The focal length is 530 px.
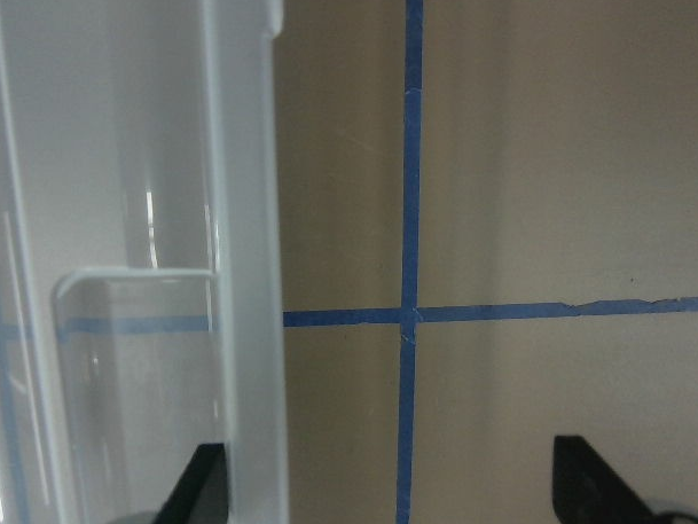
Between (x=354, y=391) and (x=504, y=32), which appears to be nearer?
(x=504, y=32)

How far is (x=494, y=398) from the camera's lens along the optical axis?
1.171 ft

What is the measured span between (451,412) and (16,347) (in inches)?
10.67

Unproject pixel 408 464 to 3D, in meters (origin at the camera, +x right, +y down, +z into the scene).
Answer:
(0.040, 0.137, 0.360)

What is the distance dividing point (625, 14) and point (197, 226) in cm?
28.1

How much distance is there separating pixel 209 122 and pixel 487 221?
0.576 ft

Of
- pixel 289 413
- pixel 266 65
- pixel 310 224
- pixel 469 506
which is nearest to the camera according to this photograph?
pixel 266 65

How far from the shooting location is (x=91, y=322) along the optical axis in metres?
0.32

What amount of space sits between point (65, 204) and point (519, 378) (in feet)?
0.98

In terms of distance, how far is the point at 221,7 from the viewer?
287 millimetres

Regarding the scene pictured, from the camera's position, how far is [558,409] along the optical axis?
36.5 centimetres

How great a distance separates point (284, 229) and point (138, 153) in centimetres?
9.2

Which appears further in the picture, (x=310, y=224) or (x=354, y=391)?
(x=354, y=391)

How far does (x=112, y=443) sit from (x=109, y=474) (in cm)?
2.2

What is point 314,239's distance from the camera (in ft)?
1.05

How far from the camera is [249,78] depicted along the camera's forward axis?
0.30 metres

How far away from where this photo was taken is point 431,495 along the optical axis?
0.37 metres

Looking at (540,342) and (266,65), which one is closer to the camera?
(266,65)

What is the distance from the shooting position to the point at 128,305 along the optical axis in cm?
31.5

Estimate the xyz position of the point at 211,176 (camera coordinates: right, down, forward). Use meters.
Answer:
(-0.079, -0.049, 0.305)

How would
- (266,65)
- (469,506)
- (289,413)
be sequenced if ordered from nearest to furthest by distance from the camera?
(266,65) → (289,413) → (469,506)

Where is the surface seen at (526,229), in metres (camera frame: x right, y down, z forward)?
(0.111, -0.020, 0.334)

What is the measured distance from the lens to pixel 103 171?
0.976ft
